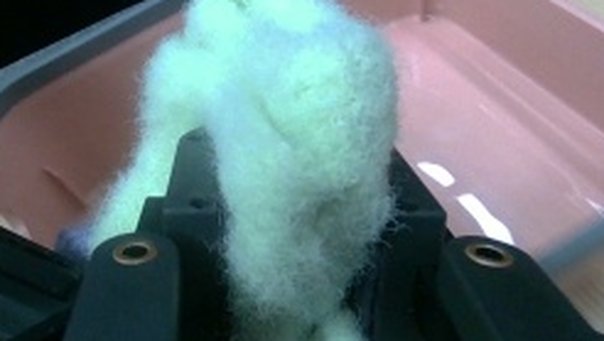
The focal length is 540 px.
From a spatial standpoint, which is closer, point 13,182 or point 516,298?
point 516,298

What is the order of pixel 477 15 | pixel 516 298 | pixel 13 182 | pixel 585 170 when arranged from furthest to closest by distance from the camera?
pixel 477 15, pixel 585 170, pixel 13 182, pixel 516 298

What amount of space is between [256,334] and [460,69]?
25.1cm

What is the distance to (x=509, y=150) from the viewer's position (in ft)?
0.881

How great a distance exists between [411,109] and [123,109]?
0.498 ft

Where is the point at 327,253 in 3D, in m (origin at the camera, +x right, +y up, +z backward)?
(0.003, -0.012, -0.078)

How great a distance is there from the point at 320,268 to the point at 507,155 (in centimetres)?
21.2

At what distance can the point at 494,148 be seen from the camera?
27.0cm

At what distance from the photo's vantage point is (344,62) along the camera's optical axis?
6.9 cm

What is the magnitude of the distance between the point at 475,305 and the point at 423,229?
1.6 centimetres

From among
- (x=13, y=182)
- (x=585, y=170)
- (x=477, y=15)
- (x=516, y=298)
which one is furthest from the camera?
(x=477, y=15)

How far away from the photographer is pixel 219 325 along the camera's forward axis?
0.079m

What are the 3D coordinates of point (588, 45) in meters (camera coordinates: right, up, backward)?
(0.121, 0.054, -0.244)

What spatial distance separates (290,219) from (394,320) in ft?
0.080

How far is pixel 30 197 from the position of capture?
0.246 metres

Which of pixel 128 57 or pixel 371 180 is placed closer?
pixel 371 180

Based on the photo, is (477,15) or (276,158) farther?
(477,15)

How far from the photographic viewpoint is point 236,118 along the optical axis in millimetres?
75

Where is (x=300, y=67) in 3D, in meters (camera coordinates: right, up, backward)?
(0.000, 0.013, -0.069)

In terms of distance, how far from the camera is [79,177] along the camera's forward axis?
28.2 centimetres

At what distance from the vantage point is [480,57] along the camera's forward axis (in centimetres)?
30.1

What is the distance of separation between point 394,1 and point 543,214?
0.144 meters

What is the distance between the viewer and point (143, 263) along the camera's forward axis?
2.56 inches
